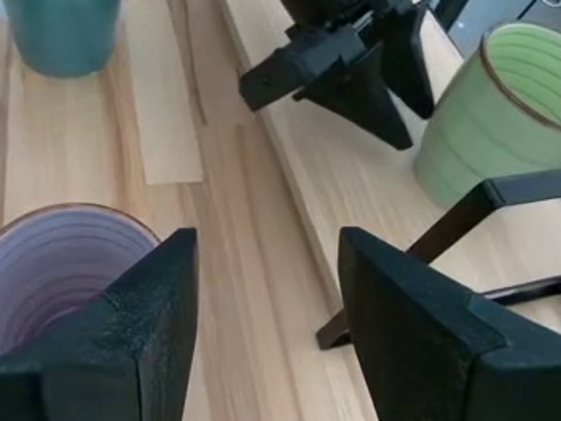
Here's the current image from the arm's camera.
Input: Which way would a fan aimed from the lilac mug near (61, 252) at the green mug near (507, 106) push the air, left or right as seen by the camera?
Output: Right
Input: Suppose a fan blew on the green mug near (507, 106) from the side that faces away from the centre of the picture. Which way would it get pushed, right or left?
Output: Left
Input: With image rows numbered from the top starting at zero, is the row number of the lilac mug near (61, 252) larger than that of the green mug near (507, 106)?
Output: Yes
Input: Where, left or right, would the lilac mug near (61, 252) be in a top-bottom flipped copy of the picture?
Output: Left
